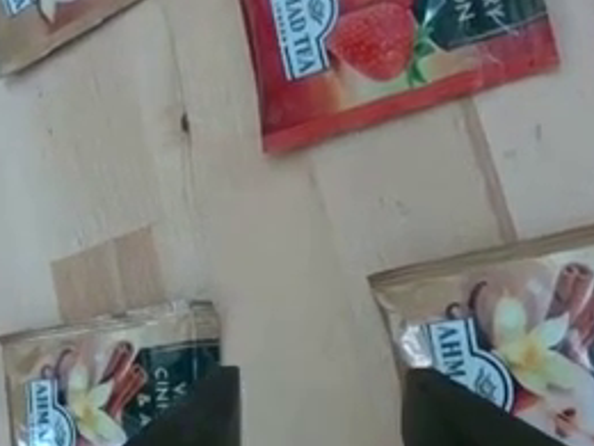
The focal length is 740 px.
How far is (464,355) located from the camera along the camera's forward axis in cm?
17.0

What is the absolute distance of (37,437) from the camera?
0.21m

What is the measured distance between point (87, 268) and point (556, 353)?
0.13m

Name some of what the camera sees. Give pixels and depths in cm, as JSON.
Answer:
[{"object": "vanilla packet", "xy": [581, 364], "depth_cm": 16.4}]

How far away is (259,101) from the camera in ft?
0.67

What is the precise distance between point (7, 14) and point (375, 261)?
0.486ft

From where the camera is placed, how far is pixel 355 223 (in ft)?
0.63

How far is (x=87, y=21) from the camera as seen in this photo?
23.0 cm

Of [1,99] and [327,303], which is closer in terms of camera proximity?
[327,303]

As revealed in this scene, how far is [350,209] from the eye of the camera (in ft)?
0.63

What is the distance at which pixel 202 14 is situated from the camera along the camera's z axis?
21.7 centimetres

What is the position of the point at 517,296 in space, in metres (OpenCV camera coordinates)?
(0.050, 0.017, 0.170)

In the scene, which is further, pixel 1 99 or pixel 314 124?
pixel 1 99

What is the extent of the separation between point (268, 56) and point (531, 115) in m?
0.07

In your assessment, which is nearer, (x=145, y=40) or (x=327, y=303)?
(x=327, y=303)

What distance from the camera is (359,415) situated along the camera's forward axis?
0.606 feet

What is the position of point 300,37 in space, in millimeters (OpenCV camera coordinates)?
(1, -49, 200)

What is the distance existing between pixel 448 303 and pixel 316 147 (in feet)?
0.18
